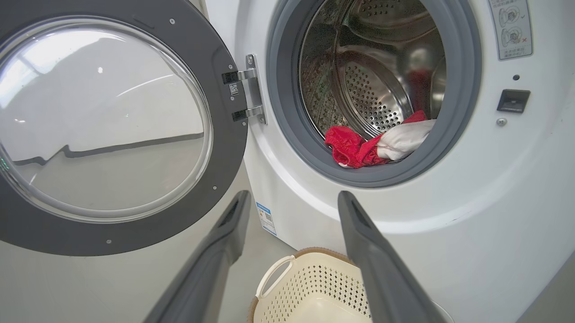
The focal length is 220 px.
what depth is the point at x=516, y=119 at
It's roughly 20.4 centimetres from the lens.
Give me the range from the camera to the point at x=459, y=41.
20.9 centimetres.
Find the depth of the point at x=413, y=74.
Close to 56.2 centimetres.
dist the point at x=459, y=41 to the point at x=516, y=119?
I get 9.6 centimetres.
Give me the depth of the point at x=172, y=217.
It's about 43.5 centimetres away.
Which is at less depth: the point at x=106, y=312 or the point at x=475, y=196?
The point at x=475, y=196, it seems.
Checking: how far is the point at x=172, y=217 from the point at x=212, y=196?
About 8.6 centimetres, straight-line.
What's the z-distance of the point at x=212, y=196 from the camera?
It's about 47.2 centimetres away.
